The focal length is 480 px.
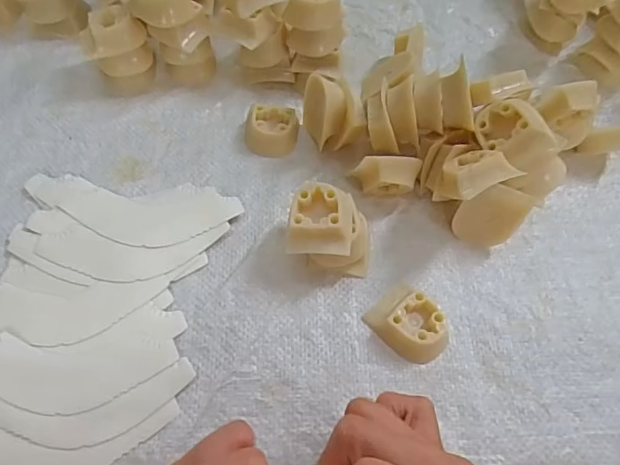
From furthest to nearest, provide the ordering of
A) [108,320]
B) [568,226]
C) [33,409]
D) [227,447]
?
1. [568,226]
2. [108,320]
3. [33,409]
4. [227,447]

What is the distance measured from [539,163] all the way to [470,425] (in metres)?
0.166

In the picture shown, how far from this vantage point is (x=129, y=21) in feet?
1.094

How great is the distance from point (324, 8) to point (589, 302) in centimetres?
26.9

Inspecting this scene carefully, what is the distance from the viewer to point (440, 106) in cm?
31.0

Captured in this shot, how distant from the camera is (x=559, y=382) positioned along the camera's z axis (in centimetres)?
29.6

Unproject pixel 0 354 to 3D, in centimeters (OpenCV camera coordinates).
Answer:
(-17.2, 6.8, 25.6)

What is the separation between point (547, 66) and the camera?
0.420 metres

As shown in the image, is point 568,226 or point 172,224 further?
point 568,226

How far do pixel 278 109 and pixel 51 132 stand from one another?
16.5 cm

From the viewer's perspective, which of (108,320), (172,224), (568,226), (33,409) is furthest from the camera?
(568,226)

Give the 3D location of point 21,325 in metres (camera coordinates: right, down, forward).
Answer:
(-0.167, 0.054, 0.267)

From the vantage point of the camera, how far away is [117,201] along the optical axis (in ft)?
1.031

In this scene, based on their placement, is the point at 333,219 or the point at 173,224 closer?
the point at 333,219

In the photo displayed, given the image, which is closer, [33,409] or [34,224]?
[33,409]

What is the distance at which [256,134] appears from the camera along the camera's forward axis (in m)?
0.341

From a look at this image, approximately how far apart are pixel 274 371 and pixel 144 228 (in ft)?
0.405

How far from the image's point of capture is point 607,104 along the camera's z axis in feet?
1.331

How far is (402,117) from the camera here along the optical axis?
31.5 centimetres

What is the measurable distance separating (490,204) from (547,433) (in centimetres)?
13.8

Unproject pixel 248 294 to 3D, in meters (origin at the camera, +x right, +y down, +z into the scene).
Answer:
(-0.039, 0.039, 0.297)

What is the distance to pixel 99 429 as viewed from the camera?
0.250 m

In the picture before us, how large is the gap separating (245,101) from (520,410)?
282 mm
